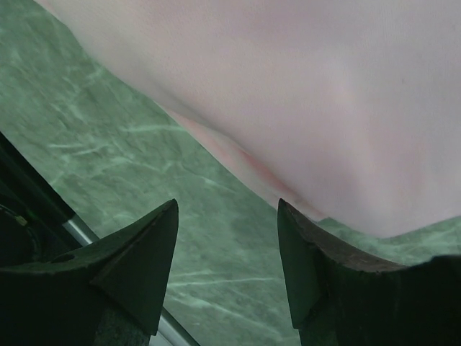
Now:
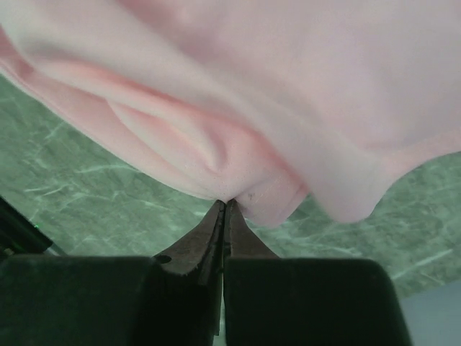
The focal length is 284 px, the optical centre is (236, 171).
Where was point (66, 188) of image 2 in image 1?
[105, 149]
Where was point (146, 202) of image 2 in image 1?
[207, 180]
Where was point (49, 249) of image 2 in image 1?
[69, 222]
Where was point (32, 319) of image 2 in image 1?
on the gripper
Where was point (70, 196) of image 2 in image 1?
[108, 160]
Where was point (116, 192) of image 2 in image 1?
[170, 162]
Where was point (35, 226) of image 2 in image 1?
[56, 193]
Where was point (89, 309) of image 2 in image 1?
on the gripper
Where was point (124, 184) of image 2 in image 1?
[183, 153]
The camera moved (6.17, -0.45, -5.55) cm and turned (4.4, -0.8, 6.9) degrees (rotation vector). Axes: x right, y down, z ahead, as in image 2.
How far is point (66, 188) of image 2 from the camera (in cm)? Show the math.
In image 1: (105, 149)
Lens distortion: small
Corrected for the turn = (105, 149) rotated by (-4.4, 0.8, -6.9) degrees = (110, 186)
Disparity in x = 110 - 66 = 44 px
Pixels from centre = 110 - 236 = -126 px
Depth = (focal length * move right - pixels from centre * move ahead) / disparity = (284 * 6.17 - (-126) * (-5.55)) / 44 = (1752.28 - 699.3) / 44 = 1052.98 / 44 = 23.9 cm
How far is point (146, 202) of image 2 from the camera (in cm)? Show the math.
In image 1: (207, 180)
Lens distortion: small
Corrected for the turn = (207, 180) rotated by (-4.4, 0.8, -6.9) degrees = (213, 205)
Disparity in x = 213 - 146 = 67 px
Pixels from centre = 213 - 236 = -23 px
Depth = (focal length * move right - pixels from centre * move ahead) / disparity = (284 * 6.17 - (-23) * (-5.55)) / 67 = (1752.28 - 127.65) / 67 = 1624.63 / 67 = 24.2 cm
